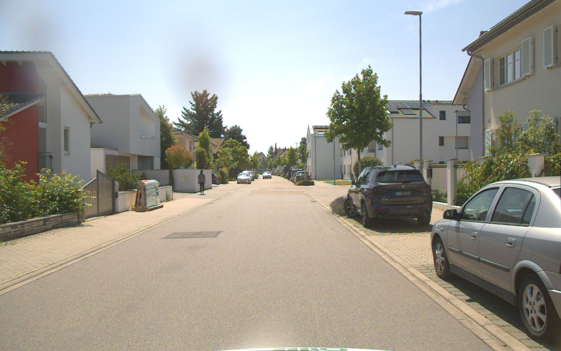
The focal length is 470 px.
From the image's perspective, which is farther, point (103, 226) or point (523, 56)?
point (523, 56)

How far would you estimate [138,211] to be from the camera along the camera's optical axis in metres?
19.5

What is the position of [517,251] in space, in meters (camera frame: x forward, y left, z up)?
(4.69, -2.31, -0.75)

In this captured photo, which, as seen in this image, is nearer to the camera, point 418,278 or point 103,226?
point 418,278

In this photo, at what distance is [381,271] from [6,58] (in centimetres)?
1963

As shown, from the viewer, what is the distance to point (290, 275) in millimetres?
7188

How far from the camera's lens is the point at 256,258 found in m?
8.63

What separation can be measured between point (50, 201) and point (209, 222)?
484cm

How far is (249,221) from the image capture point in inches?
604

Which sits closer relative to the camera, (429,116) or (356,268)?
(356,268)

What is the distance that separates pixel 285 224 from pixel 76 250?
20.8 feet

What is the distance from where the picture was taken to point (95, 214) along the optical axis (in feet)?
53.5

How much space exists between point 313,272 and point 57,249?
583cm

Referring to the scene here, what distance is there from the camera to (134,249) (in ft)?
33.0

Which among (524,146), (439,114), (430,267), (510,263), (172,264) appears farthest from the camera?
(439,114)

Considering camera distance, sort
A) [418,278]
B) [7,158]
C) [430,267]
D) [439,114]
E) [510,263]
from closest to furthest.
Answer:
[510,263]
[418,278]
[430,267]
[7,158]
[439,114]

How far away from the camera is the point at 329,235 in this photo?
11.8 metres

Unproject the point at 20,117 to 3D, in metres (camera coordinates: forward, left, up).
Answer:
(19.62, 10.99, 2.19)

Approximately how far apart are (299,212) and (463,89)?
2521 cm

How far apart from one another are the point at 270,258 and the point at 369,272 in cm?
200

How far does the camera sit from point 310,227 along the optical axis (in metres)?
13.7

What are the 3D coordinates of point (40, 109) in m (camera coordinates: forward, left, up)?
(21.82, 11.32, 2.78)

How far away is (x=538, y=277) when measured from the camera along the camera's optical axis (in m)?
4.32
